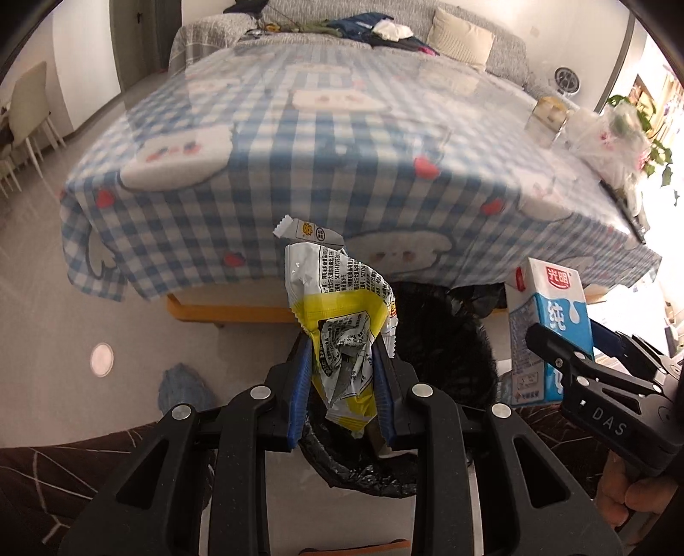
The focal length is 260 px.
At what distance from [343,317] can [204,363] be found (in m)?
0.518

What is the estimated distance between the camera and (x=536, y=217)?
8.23 inches

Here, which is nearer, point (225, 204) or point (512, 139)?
point (225, 204)

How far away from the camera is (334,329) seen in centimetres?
11.5

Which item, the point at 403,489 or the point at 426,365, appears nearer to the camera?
the point at 403,489

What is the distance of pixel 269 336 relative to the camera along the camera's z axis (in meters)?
0.565

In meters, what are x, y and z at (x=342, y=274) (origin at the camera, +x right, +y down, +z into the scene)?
(0.001, -0.003, 0.123)

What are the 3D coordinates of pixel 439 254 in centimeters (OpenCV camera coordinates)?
(10.3, -2.8, 25.9)

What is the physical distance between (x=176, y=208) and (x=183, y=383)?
1.334ft

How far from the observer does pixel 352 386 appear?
0.106m

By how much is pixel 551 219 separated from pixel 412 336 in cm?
27.6

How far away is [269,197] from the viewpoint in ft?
0.599

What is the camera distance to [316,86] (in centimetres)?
24.3

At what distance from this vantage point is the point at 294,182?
173 mm

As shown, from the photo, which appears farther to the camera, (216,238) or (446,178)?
(216,238)

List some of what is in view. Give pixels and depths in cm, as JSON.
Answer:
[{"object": "blue checked cloth", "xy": [325, 142], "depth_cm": 17.0}, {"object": "milk carton", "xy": [547, 321], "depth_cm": 13.7}, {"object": "black bag", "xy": [444, 354], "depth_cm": 38.1}]

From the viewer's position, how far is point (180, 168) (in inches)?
5.91

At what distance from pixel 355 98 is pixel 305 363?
26.3cm
